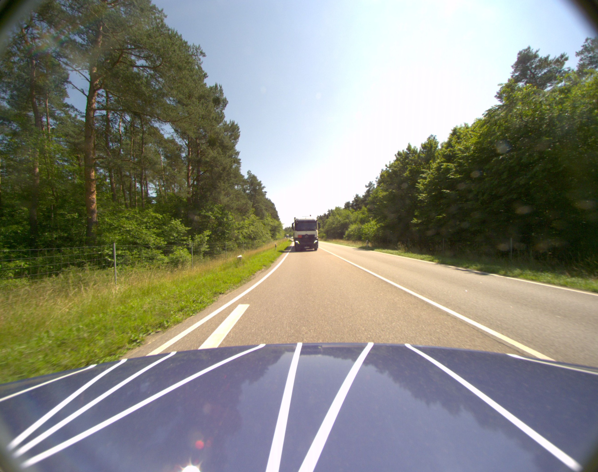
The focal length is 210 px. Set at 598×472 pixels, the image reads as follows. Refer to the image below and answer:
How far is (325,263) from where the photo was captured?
41.2 ft

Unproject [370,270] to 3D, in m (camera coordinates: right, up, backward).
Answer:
(3.23, -1.46, -9.69)

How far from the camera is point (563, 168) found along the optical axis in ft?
30.1

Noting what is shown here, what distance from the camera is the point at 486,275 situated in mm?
8001

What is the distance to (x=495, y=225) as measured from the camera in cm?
1197

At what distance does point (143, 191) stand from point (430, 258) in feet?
86.7

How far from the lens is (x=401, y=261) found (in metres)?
12.7

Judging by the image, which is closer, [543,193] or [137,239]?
[543,193]

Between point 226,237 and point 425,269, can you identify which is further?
point 226,237

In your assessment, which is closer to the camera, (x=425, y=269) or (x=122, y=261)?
(x=425, y=269)

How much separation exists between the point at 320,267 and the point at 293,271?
1.66 metres

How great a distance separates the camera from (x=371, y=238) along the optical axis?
109 feet

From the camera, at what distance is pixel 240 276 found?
8442mm

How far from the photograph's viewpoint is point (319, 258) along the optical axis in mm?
14987

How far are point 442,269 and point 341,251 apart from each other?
11171 mm

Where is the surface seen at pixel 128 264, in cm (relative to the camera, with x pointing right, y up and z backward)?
(-1026, -159, -1256)

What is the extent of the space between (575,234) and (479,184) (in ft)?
15.9

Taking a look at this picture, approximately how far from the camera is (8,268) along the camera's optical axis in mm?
8986

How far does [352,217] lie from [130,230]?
53983 millimetres

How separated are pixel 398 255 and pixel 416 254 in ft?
8.12

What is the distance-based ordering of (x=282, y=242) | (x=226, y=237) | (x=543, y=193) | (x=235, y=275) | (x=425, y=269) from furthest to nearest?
(x=282, y=242) → (x=226, y=237) → (x=543, y=193) → (x=425, y=269) → (x=235, y=275)

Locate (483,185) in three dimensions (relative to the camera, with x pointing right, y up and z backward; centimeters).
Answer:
(1083, 312, -1237)

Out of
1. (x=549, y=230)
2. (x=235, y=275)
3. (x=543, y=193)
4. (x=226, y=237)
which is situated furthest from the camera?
(x=226, y=237)
